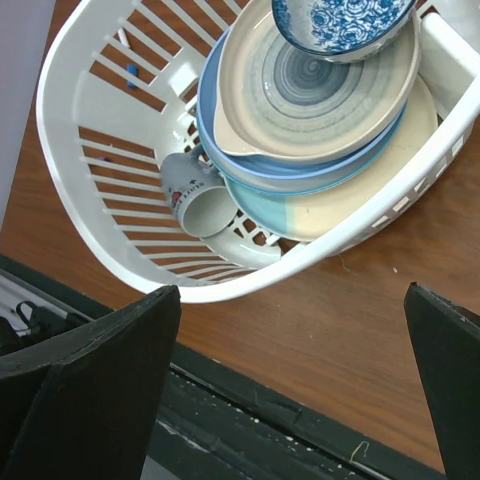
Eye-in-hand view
If the camera rolled a full turn around its lens axis, which side of the image would the blue flowered bowl @ x=337, y=30 be on, left or right?
Answer: Right.
If the basket @ x=108, y=132 were pushed sideways toward the image's middle, would it go right or left?
Answer: Right.
Which side of the image is free of the basket @ x=108, y=132, right or left?
Answer: Right.
Would swinging the camera right bring the blue flowered bowl @ x=337, y=30 closer to the middle of the image?
Answer: Yes.
